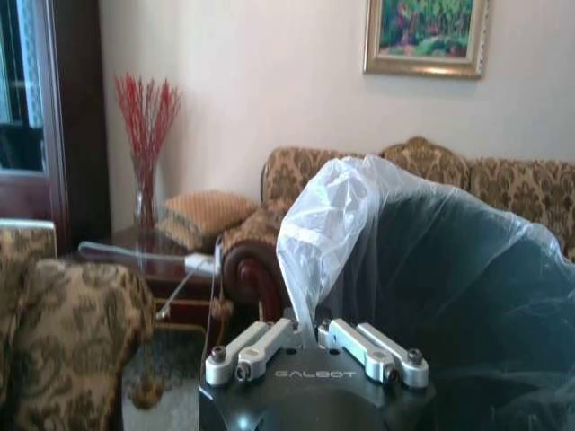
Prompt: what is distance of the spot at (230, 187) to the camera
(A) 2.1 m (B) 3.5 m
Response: (A) 2.1 m

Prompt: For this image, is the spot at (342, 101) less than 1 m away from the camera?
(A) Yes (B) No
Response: (B) No

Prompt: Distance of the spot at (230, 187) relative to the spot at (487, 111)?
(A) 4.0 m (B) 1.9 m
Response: (B) 1.9 m

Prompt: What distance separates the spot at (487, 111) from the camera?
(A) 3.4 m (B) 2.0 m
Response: (B) 2.0 m

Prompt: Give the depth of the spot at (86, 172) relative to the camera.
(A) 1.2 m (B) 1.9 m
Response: (B) 1.9 m

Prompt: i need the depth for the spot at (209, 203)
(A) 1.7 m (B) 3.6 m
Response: (A) 1.7 m

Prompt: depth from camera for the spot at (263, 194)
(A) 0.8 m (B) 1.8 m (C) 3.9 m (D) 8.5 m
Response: (B) 1.8 m

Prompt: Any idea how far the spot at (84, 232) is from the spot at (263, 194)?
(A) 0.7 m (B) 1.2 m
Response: (B) 1.2 m

